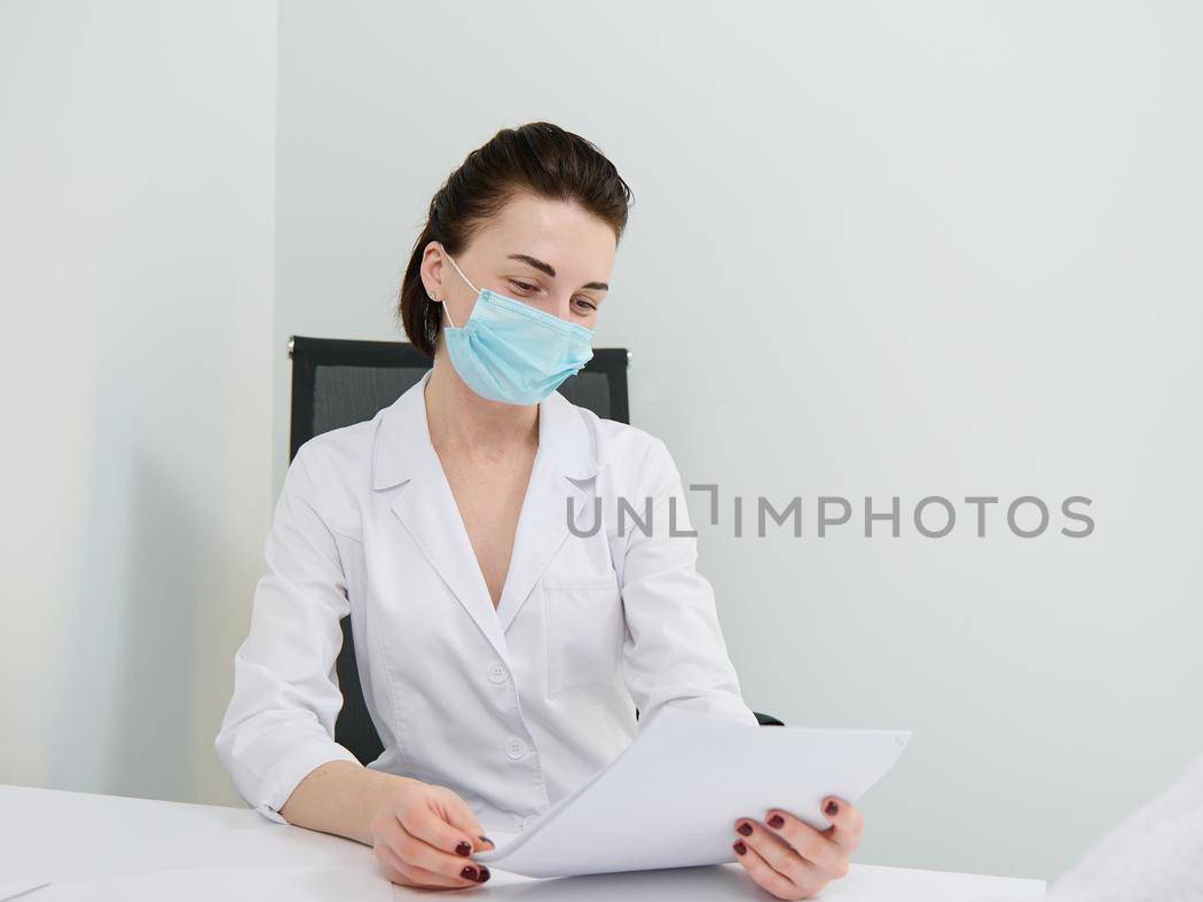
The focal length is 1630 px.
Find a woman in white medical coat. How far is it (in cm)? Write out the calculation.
Position in the image: (492, 562)
Opposite edges: (464, 887), (519, 127)
Span in the image = √((519 − 464)² + (887 − 127)²) = 762 px
True span ≈ 67.4 cm
Depth = focal length × true span / span in the image = 1630 × 67.4 / 762 = 144.2 cm
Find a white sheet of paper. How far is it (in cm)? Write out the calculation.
Position in the image: (697, 795)
Opposite edges: (477, 857), (905, 732)
Span in the image = √((905 − 477)² + (857 − 732)²) = 446 px
True span ≈ 27.7 cm
Depth = focal length × true span / span in the image = 1630 × 27.7 / 446 = 101.2 cm
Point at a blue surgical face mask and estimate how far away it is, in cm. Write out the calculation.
Position in the image: (513, 347)
Opposite edges: (446, 322), (575, 369)
Span in the image = √((575 − 446)² + (369 − 322)²) = 137 px
True span ≈ 12.4 cm
Depth = focal length × true span / span in the image = 1630 × 12.4 / 137 = 147.5 cm
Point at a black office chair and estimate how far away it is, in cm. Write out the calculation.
Position in the image: (363, 397)
Opposite edges: (337, 742), (429, 360)
Span in the image = √((429 − 337)² + (742 − 360)²) = 393 px
True span ≈ 41.5 cm
Depth = focal length × true span / span in the image = 1630 × 41.5 / 393 = 172.1 cm
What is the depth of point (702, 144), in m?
1.926
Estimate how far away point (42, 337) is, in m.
1.536
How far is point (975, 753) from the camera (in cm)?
188.7
